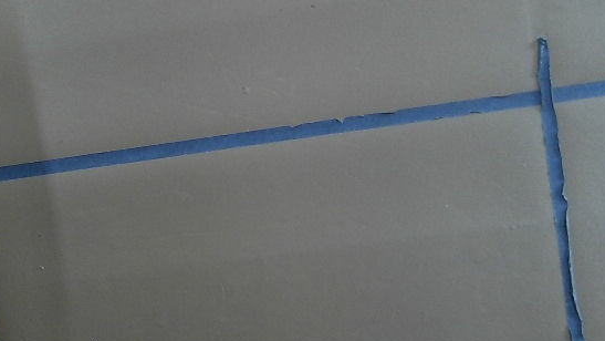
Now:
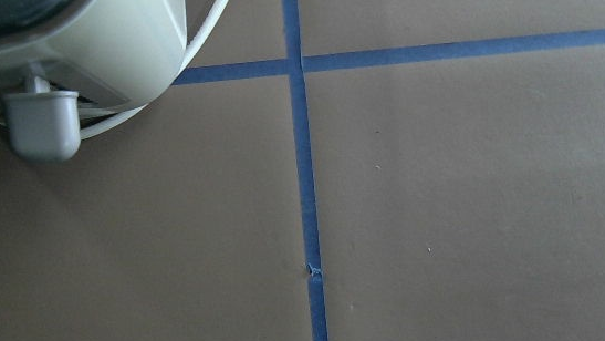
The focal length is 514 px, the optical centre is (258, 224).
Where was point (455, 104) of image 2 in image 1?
[108, 208]
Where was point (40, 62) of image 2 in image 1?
out of view
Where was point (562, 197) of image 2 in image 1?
[215, 291]
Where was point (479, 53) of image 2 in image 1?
[127, 161]
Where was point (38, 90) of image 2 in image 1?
out of view
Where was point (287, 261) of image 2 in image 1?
out of view
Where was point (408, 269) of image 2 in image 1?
out of view
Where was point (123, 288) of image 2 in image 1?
out of view
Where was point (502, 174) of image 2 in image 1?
[157, 270]
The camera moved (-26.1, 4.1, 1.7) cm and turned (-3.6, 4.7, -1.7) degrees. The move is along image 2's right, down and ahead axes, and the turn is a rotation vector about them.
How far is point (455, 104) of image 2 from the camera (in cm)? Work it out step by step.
Same point in image 1: (108, 208)
Lens distortion: small
Corrected for the turn = (108, 208) rotated by (3.6, -4.7, 1.7) degrees = (61, 169)
Disparity in x = 61 − 455 = -394 px
Pixels from centre = 61 − 258 = -197 px
Depth = (focal length × move right − pixels from centre × move ahead) / disparity = (514 × (-26.1) − (-197) × 1.7) / (-394) = (-13415.4 − (-334.9)) / (-394) = -13080.5 / (-394) = 33.2 cm
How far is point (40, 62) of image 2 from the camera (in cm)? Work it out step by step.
Same point in image 1: out of view, so can't triangulate
Estimated depth ≈ 18.2 cm
